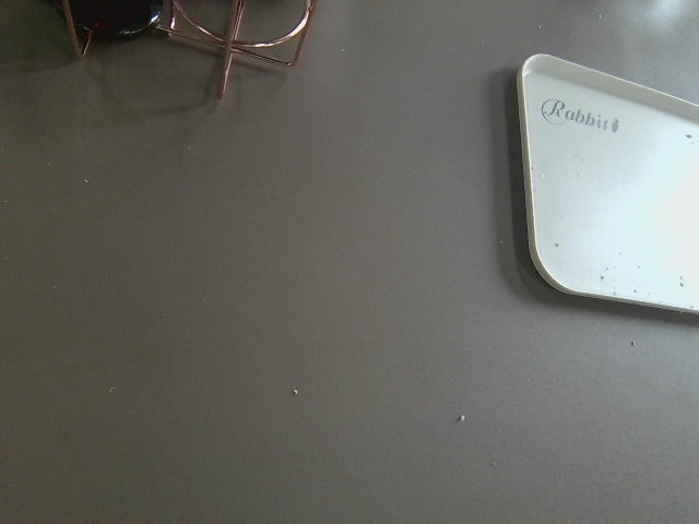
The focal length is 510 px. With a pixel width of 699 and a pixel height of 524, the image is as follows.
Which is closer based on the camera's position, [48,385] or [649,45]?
[48,385]

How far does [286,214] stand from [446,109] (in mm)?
169

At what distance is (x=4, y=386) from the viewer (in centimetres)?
25.7

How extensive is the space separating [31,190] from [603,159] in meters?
0.441

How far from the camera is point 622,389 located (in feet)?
1.256

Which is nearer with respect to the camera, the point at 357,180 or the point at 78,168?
the point at 78,168

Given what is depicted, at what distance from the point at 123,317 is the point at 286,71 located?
208mm

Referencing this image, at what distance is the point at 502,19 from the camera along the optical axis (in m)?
0.469

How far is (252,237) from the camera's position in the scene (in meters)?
0.325

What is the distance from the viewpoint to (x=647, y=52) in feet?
1.731

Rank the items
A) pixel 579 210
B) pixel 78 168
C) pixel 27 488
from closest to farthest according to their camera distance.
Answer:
pixel 27 488 → pixel 78 168 → pixel 579 210

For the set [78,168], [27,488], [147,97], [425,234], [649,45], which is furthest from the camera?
[649,45]

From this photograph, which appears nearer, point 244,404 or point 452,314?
point 244,404

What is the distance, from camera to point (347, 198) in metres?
0.356

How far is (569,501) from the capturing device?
1.115 ft

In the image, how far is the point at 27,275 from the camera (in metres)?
0.276

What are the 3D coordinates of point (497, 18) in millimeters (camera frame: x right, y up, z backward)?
(136, 227, -466)

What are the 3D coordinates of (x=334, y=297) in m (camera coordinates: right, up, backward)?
(-0.010, -0.021, -0.330)

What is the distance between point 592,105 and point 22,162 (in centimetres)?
45.8

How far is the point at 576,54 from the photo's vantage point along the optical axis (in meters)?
0.488

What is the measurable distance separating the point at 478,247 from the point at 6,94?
32.4cm

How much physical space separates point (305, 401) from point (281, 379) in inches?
0.77

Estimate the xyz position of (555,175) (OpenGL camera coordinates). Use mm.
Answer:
(172, 75, -425)
